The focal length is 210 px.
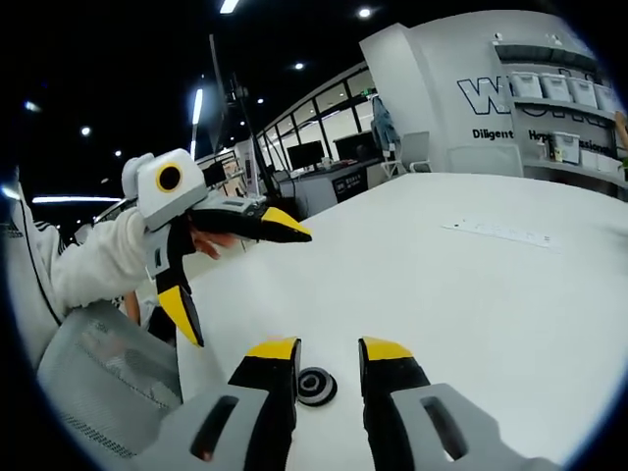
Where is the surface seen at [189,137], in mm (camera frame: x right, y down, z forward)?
(-2890, -2233, 3398)

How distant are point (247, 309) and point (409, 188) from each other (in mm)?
711

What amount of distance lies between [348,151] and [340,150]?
19.0 cm

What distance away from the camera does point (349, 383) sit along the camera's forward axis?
173 mm

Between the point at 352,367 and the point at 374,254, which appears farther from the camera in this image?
the point at 374,254

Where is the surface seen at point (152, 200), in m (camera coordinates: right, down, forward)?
(-0.156, -0.037, 0.139)

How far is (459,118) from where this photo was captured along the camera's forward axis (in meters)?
1.624

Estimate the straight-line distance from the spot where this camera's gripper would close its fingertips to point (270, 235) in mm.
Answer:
108

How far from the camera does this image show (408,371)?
6.5cm

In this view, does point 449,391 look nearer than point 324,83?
Yes

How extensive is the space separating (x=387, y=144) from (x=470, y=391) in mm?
2449

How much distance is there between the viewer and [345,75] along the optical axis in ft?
9.054

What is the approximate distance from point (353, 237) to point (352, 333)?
0.916 ft

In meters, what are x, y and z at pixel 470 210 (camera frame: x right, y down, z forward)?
(0.377, -0.079, 0.435)

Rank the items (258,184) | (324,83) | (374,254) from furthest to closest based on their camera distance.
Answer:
(324,83) > (258,184) > (374,254)

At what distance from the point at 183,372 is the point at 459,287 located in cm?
42.3

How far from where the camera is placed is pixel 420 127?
1.881 metres

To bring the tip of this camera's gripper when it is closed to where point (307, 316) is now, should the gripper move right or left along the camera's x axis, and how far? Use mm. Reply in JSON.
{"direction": "left", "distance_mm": 27}

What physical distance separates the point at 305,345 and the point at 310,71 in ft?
14.205

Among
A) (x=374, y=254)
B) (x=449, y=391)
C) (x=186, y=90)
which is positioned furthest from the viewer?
(x=186, y=90)

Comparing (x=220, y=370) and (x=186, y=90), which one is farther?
(x=186, y=90)

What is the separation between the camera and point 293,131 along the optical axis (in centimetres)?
425.2

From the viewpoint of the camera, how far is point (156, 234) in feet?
0.501

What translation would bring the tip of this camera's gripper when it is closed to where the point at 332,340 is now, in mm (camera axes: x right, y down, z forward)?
(6, 59, 107)

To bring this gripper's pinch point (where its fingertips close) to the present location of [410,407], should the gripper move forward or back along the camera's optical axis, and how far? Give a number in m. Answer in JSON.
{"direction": "back", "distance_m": 0.083}

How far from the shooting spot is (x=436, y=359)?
0.163 meters

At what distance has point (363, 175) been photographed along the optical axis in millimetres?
2288
